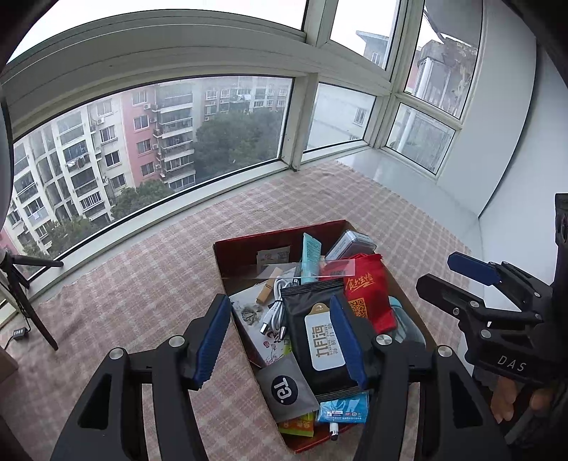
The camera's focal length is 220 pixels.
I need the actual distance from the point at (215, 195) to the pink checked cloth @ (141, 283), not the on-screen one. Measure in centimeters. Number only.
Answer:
29.5
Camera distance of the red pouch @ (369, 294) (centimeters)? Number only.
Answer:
24.7
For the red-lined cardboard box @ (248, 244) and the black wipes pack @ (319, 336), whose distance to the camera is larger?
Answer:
red-lined cardboard box
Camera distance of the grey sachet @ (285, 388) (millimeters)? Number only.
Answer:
203
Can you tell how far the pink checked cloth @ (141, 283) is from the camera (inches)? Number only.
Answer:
13.2
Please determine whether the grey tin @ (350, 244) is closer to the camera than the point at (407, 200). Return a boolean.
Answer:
true
